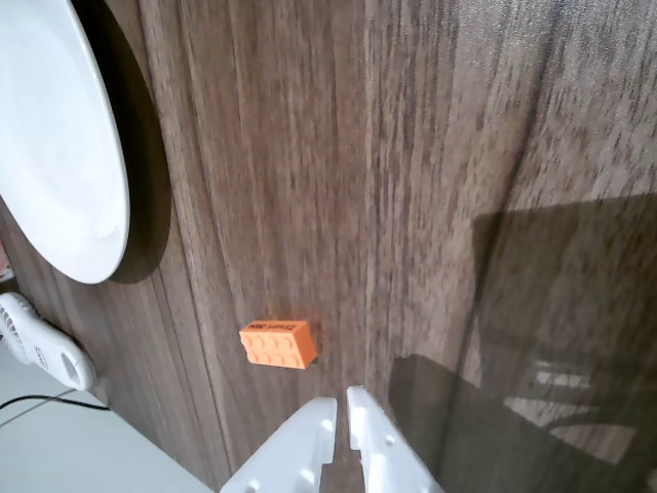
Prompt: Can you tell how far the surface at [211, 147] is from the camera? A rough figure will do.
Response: 152mm

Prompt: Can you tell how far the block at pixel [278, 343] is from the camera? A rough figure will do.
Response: 156mm

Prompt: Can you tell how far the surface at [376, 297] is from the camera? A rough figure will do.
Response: 130mm

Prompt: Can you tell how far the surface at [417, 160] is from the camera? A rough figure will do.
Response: 104mm

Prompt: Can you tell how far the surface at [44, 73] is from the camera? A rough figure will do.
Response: 200mm

